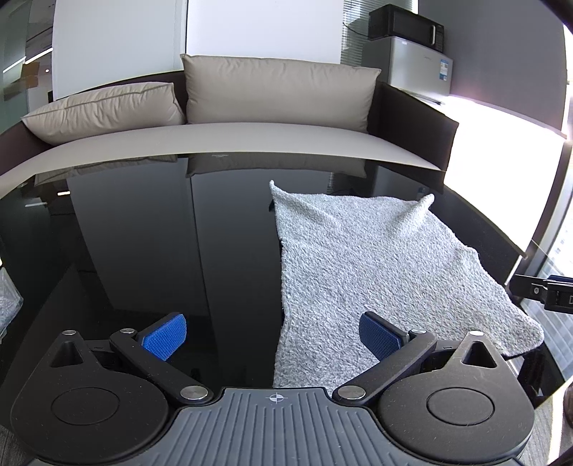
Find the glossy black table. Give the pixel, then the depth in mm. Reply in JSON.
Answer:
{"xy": [143, 251], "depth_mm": 269}

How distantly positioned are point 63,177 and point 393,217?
28.24 inches

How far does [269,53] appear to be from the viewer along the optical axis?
122.6 centimetres

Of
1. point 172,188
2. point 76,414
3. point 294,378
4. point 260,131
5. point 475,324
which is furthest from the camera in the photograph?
point 260,131

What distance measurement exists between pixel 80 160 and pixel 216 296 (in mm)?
824

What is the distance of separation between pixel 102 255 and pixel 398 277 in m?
0.318

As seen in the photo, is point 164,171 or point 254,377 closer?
point 254,377

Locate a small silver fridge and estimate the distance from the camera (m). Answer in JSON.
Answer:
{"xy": [415, 65], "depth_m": 1.131}

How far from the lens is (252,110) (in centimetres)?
113.0

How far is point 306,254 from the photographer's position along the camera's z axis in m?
0.261

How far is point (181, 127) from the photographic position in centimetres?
100.9

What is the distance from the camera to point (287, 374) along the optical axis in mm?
159

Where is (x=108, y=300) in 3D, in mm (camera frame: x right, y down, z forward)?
(-154, 45, 209)

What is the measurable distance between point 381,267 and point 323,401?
0.213 meters

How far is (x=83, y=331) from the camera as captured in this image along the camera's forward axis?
17.7 centimetres

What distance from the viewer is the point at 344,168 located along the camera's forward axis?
0.513 meters

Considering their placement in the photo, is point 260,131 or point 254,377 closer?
point 254,377

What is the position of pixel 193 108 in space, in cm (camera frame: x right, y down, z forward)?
(-40.9, -70.3, 114.2)

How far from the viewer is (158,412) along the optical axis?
1.99 inches

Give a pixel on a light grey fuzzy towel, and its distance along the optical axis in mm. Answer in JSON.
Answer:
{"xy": [376, 265], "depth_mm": 252}
